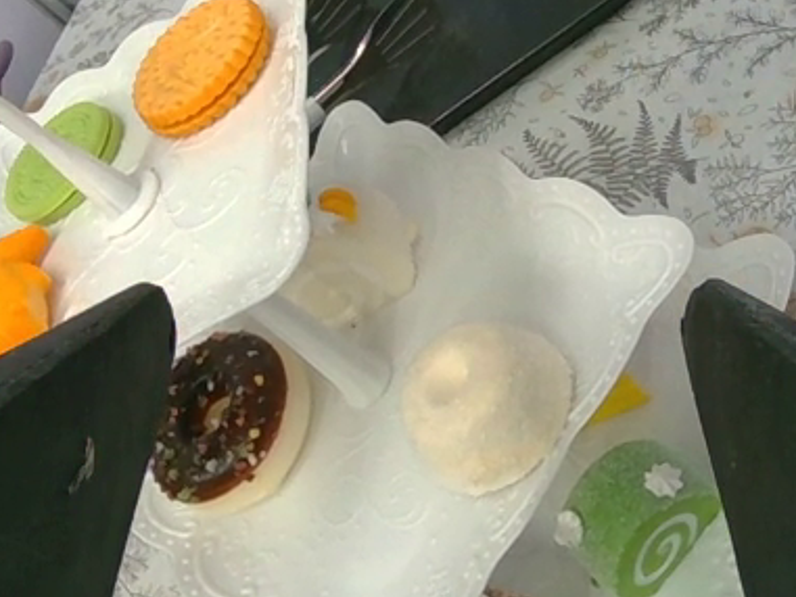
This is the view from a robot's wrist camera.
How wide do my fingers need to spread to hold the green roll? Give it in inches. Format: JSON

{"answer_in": 2.1}

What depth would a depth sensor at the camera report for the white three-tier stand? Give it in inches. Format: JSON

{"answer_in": 12.2}

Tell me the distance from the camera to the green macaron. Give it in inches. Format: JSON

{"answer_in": 11.4}

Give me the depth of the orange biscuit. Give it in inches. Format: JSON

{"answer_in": 10.3}

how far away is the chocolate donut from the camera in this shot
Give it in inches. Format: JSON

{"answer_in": 13.5}

